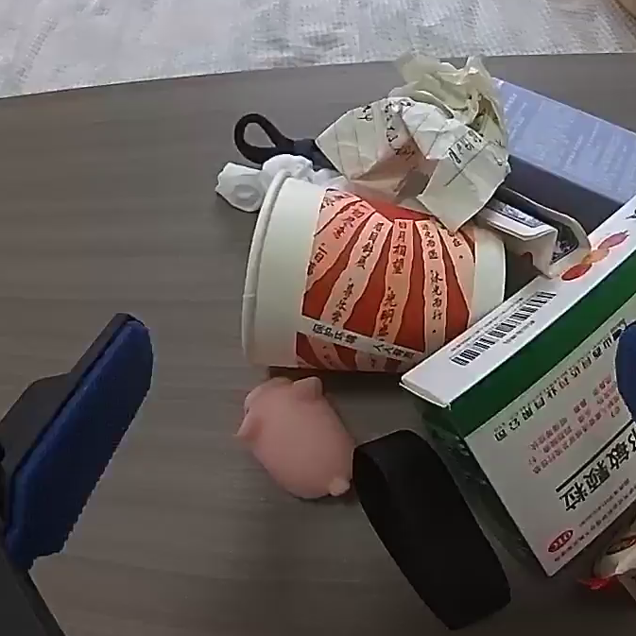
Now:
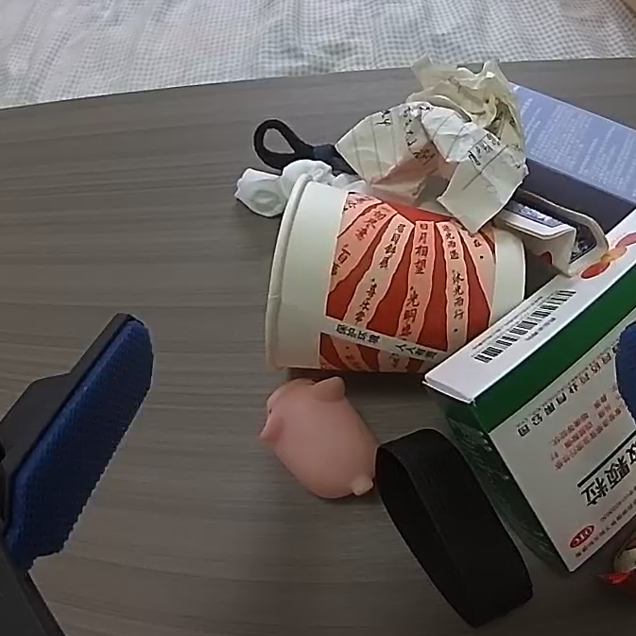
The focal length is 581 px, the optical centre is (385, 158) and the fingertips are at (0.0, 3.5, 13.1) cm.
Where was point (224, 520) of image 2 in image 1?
[205, 519]
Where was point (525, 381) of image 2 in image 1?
[504, 384]
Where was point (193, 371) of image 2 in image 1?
[173, 366]
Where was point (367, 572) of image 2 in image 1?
[346, 573]
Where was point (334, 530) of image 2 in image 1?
[312, 531]
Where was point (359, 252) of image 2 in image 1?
[336, 251]
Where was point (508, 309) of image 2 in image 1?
[488, 310]
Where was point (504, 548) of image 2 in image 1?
[481, 552]
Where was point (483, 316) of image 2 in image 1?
[462, 317]
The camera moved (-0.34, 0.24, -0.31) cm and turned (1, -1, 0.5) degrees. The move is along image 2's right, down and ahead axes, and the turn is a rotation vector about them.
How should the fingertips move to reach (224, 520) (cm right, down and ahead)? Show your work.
Same point in image 1: (205, 519)
Lens distortion: too large to triangulate
Estimated depth ~ 17.7 cm
Right of the camera ~ -5.9 cm
Down from the camera ~ 13.3 cm
From the fingertips = (right, down, depth) - fingertips = (-5.9, 13.3, 17.7) - (0.0, 3.5, 13.1) = (-5.9, 9.8, 4.6) cm
Is that point where the fingertips would close? no
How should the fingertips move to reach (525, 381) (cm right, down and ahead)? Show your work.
Same point in image 1: (504, 384)
Lens distortion: large, but it has little effect on this depth
Without the rotation = (504, 384) rotated by (-1, 1, -0.5) degrees = (518, 396)
Parallax in y = 396 - 381 = 15 px
Pixels from centre = 396 - 158 = 238 px
Depth = (focal length * move down - pixels from centre * move ahead) / parallax = (581 * 0.24 - 238 * (-0.31)) / 15 = (139.44 - (-73.78)) / 15 = 213.22 / 15 = 14.2 cm
Right of the camera ~ 3.7 cm
Down from the camera ~ 5.9 cm
From the fingertips = (right, down, depth) - fingertips = (3.7, 5.9, 14.2) - (0.0, 3.5, 13.1) = (3.7, 2.4, 1.1) cm
Is that point where the fingertips would close? no
